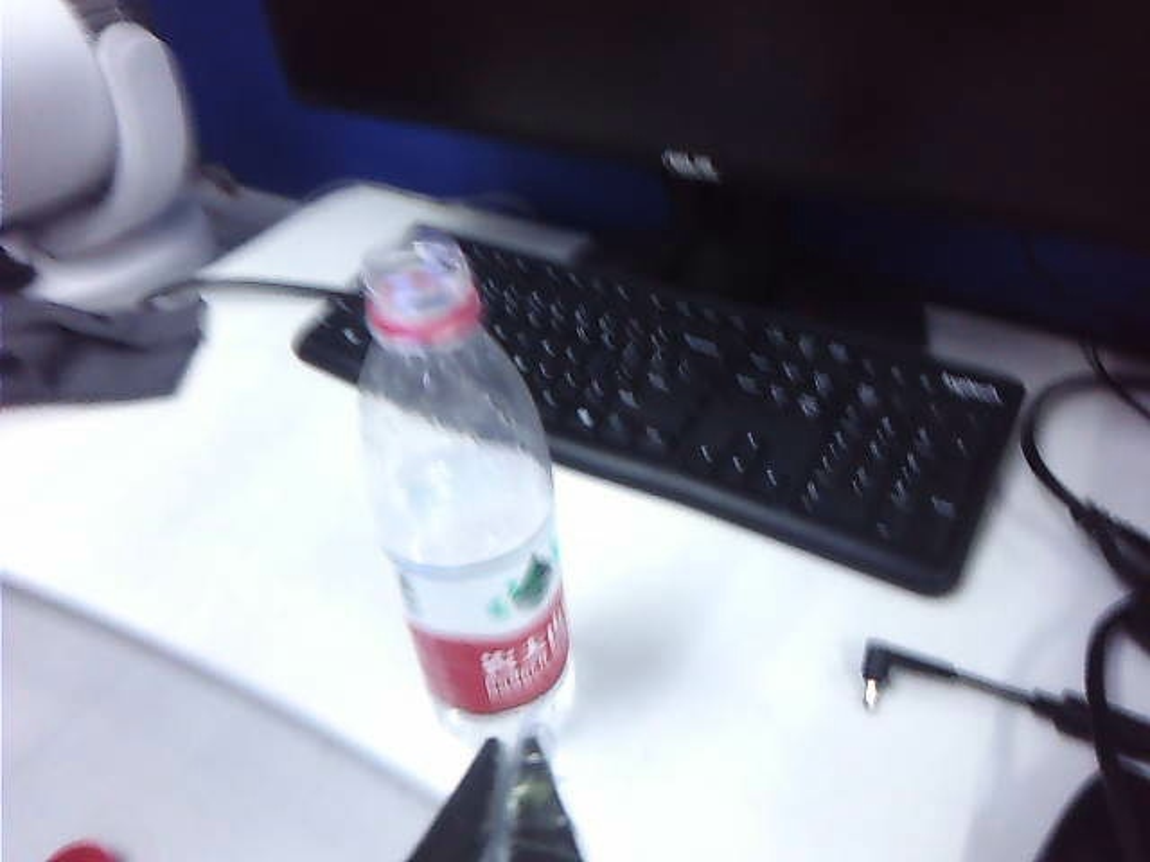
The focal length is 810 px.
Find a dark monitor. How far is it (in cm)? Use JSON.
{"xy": [1003, 112], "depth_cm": 35.9}
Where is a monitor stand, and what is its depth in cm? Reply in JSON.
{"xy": [728, 243], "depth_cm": 52.0}
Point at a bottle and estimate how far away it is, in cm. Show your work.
Position in the image: (453, 431)
Edges: (371, 493), (550, 475)
Size in the image = √((550 − 371)² + (493 − 475)²) = 180 px
Actual size ≈ 5.8 cm
Distance from the camera = focal length × actual size ÷ size in the image = 810 × 5.8 ÷ 180 = 26.1 cm
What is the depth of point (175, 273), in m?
0.71
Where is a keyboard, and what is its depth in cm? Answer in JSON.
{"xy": [840, 444], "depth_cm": 44.2}
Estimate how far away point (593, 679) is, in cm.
37.5
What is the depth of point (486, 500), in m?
0.26
